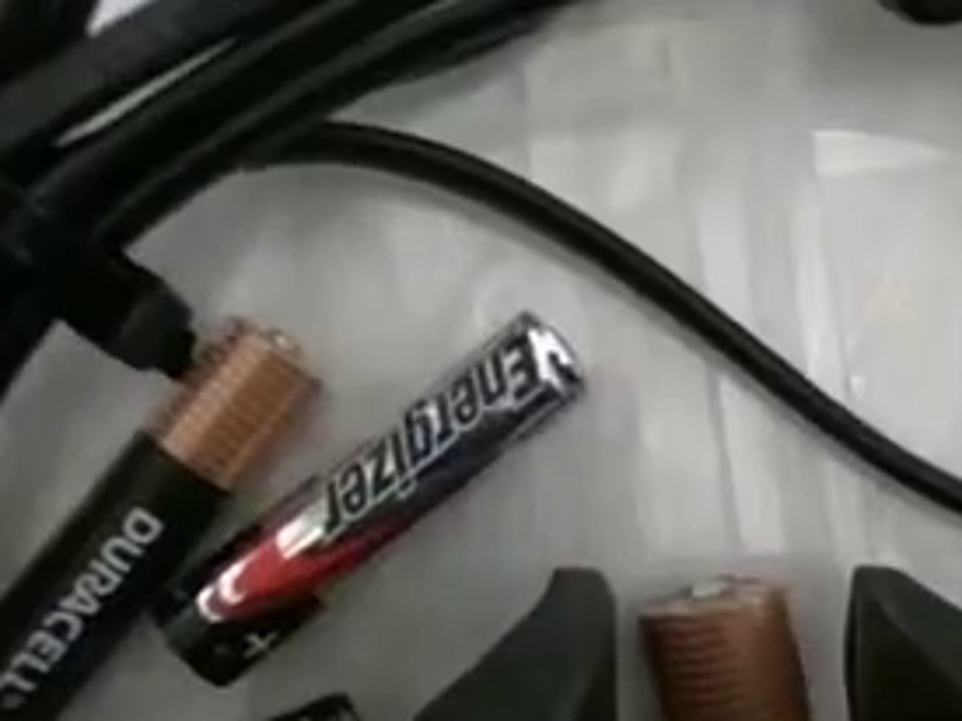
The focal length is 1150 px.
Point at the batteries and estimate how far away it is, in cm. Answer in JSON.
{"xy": [295, 502], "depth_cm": 10.2}
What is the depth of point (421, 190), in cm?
11.0
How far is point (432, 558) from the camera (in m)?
0.109
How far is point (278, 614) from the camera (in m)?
0.100
